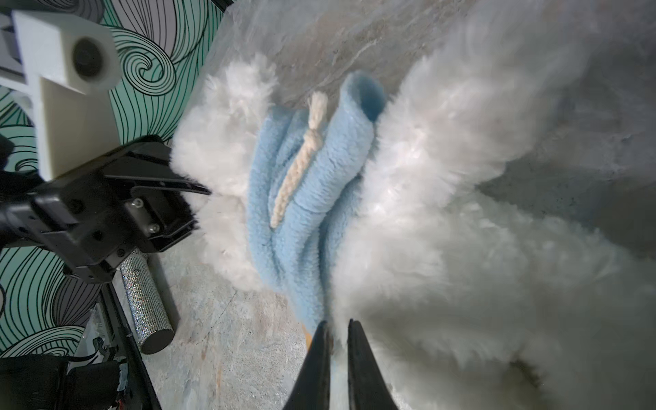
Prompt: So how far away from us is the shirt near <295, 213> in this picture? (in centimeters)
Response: It's about 9.6 centimeters away.

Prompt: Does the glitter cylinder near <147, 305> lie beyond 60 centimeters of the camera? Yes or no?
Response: No

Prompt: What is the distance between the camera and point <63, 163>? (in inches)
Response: Its depth is about 5.5 inches.

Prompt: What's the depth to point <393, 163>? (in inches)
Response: Roughly 3.3 inches.

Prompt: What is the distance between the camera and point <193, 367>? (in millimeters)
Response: Looks like 296 millimeters.

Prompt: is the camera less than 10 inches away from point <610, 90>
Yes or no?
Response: Yes

